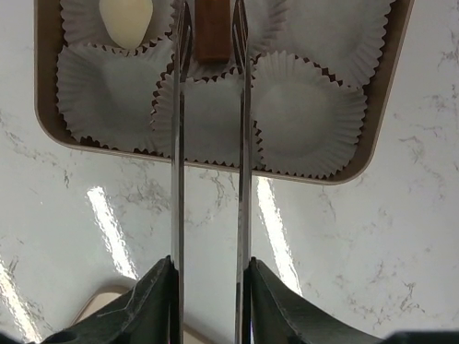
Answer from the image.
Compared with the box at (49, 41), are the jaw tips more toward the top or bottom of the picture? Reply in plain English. The jaw tips are closer to the bottom edge than the box at (49, 41).
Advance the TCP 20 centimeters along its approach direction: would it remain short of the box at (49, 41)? Nope
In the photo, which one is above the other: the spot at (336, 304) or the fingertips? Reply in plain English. In the photo, the fingertips are above the spot at (336, 304).
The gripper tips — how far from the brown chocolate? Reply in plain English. It's 15.3 centimeters.
